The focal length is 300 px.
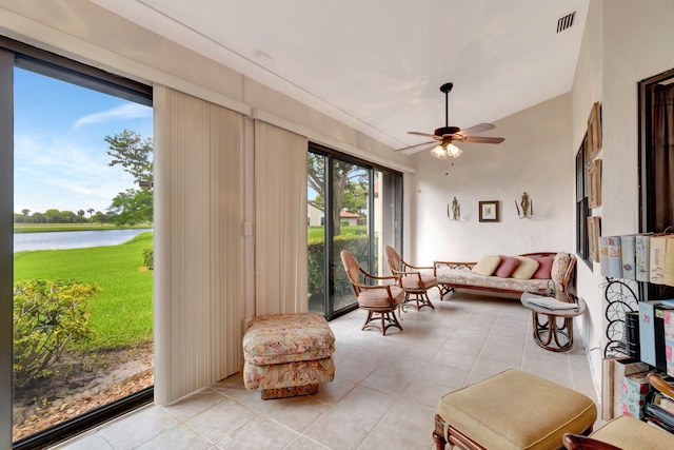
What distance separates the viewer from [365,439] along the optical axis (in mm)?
1847

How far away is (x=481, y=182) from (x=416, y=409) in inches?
185

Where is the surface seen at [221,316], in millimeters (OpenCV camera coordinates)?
(-998, 793, 2590)

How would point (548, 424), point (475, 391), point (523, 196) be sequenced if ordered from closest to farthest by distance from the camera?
point (548, 424) < point (475, 391) < point (523, 196)

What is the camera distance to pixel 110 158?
220 centimetres

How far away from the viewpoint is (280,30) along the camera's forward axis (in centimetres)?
237

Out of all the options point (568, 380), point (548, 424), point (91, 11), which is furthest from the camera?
point (568, 380)

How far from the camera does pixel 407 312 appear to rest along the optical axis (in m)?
4.54

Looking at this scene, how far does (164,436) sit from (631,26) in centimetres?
396

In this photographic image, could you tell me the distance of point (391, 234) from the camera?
5.96 metres

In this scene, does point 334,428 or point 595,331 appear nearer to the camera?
point 334,428

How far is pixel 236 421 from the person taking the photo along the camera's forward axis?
204 centimetres

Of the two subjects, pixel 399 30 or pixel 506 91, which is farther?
pixel 506 91

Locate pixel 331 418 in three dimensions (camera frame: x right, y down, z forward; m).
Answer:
(-0.04, 1.33, 2.06)

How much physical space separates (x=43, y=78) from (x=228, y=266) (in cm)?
172

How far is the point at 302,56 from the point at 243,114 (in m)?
0.76

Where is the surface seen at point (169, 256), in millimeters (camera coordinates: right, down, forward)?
(-1255, 236, 2234)

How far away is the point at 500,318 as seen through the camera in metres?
4.25

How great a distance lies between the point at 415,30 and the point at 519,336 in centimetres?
350

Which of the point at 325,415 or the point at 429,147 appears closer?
the point at 325,415

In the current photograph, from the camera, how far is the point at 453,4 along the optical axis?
2.37 m

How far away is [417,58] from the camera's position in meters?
3.05

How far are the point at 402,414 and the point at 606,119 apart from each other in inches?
96.0
